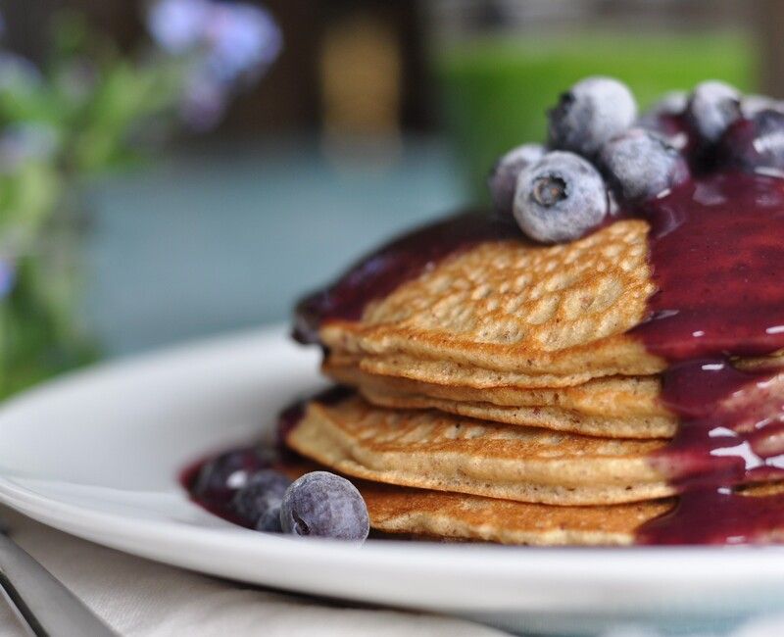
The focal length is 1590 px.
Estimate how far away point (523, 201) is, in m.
0.255
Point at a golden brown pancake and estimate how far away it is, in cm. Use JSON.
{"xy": [477, 455], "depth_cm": 23.8}
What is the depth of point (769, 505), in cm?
22.2
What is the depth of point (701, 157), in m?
0.263
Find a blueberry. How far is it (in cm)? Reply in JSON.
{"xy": [560, 198], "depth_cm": 25.2}
